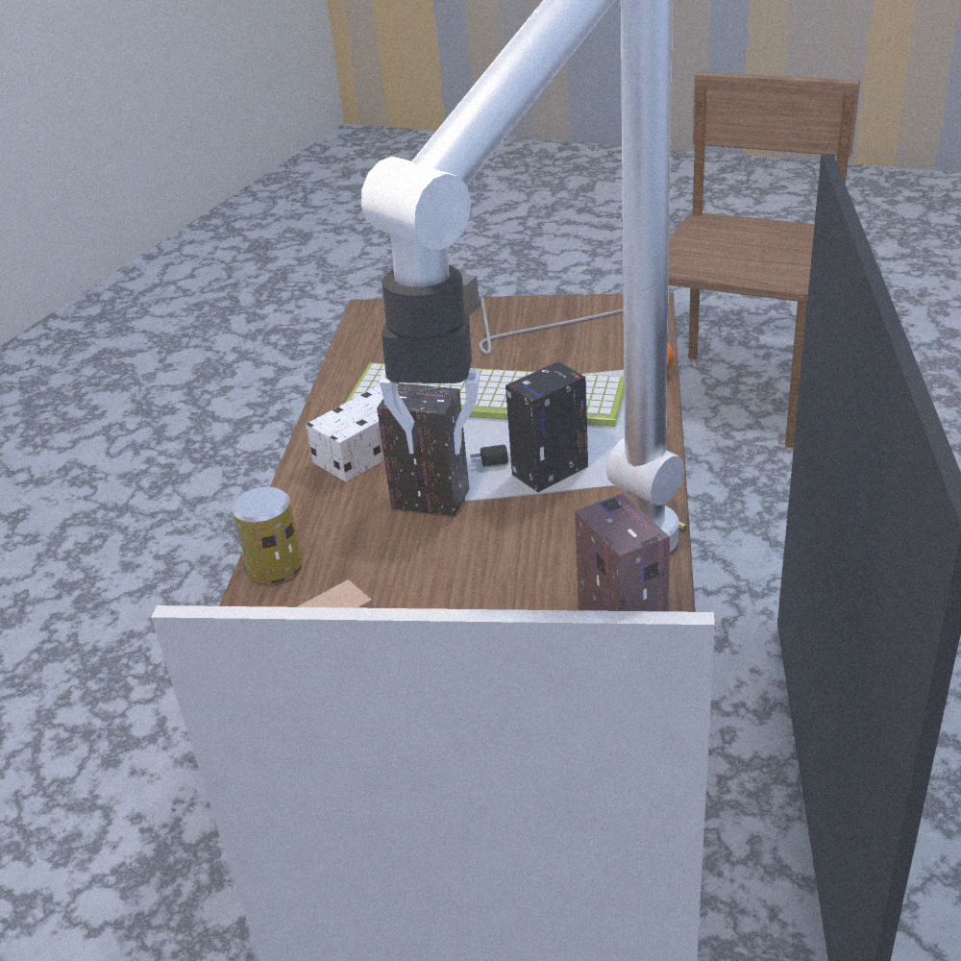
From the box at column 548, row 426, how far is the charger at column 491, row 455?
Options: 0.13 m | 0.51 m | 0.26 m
0.13 m
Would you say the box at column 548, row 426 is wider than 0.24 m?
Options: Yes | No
No
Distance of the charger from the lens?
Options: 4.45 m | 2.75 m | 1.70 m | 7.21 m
1.70 m
